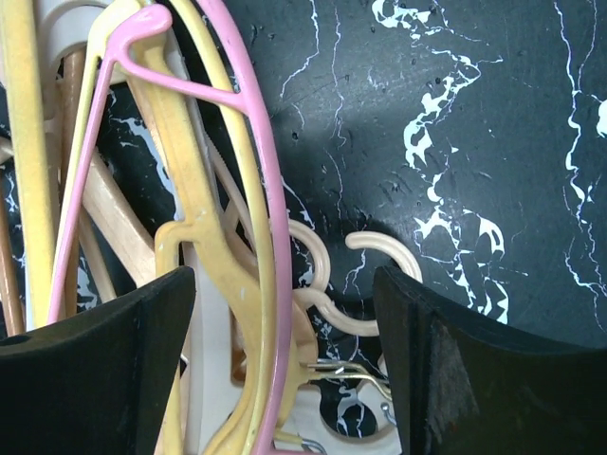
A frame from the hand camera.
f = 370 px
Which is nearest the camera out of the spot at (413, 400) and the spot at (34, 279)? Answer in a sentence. When the spot at (413, 400) and the spot at (34, 279) are compared by distance to the camera, the closer is the spot at (413, 400).
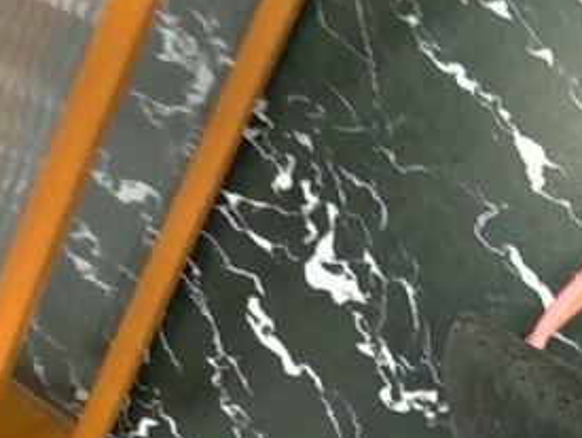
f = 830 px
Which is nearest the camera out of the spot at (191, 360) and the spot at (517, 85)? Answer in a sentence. When the spot at (191, 360) and the spot at (517, 85) are compared by distance to the camera, the closer is the spot at (517, 85).
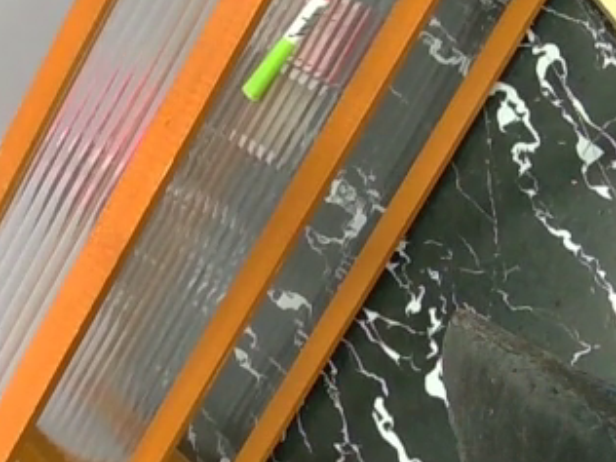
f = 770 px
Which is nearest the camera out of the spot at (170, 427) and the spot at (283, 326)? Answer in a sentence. When the spot at (170, 427) and the spot at (283, 326) are compared by distance to the camera, the closer is the spot at (170, 427).
